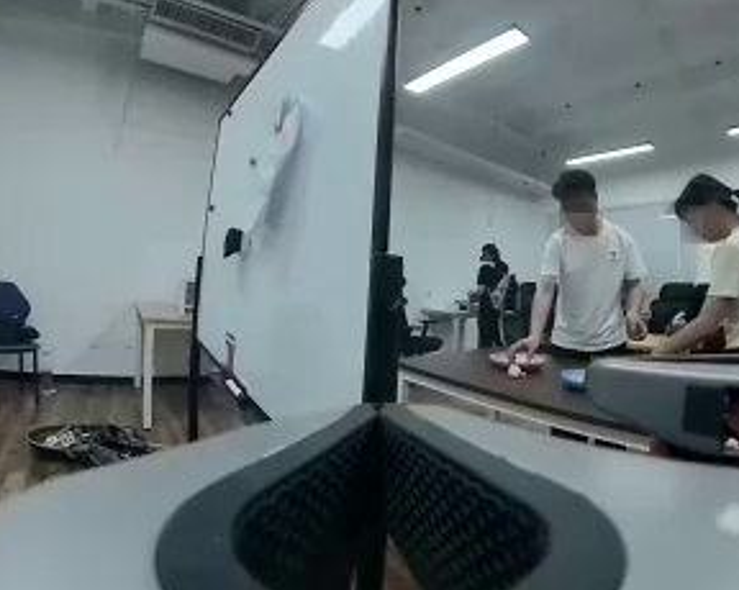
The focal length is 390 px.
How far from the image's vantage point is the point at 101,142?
2.661m

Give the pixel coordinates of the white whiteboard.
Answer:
(306, 211)

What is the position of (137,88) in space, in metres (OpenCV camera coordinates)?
(-2.033, -1.698, 2.744)

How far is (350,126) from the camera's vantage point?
48.0cm

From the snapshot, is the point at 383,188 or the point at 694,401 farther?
the point at 383,188

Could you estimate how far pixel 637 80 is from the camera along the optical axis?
350.3cm

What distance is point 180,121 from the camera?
301.6 centimetres

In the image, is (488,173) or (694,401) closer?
(694,401)

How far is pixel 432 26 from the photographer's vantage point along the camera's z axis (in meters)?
3.080

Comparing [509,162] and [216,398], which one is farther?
[509,162]

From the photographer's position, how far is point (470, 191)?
505.2 cm

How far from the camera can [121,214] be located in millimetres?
2847

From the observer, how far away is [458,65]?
2.465m

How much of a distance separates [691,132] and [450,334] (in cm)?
438.0

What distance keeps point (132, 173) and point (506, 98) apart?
4361 mm

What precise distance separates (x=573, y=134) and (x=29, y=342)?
22.553 ft

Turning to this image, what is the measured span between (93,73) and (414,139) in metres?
3.309

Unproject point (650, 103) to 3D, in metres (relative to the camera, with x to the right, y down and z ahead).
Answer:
(3.730, -2.384, 3.974)
